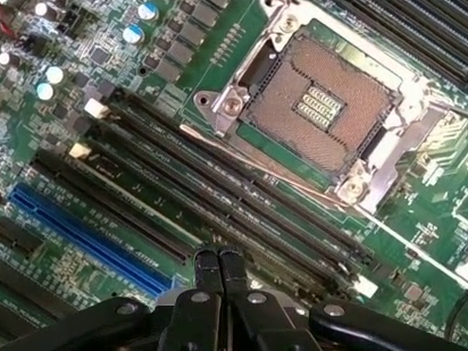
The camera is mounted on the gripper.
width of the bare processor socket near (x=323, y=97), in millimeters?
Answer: 57 mm
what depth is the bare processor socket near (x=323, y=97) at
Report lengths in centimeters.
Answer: 21.2 cm
